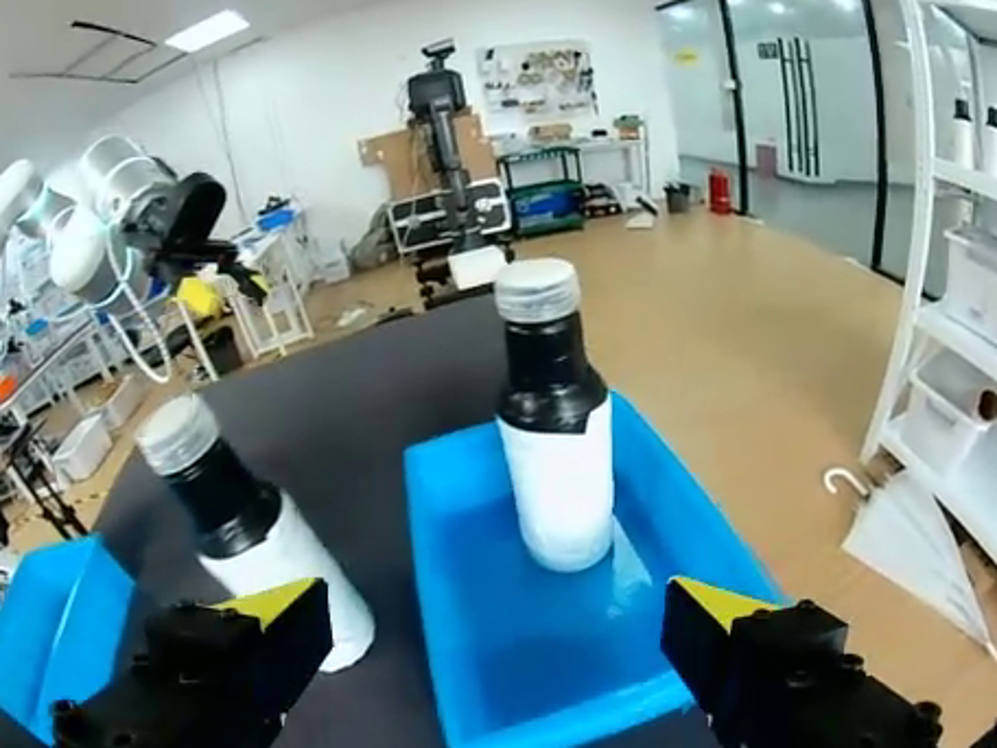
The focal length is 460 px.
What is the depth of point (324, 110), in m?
3.140
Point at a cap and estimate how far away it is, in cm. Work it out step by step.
Location: (534, 289)
Endpoints: (495, 290), (578, 290)
Apparent size = 578 − 495 = 83 px
True size ≈ 3.9 cm
Depth = focal length × true size ÷ apparent size = 460 × 3.9 ÷ 83 = 21.6 cm
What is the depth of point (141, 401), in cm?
256.9
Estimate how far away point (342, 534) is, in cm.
37.0
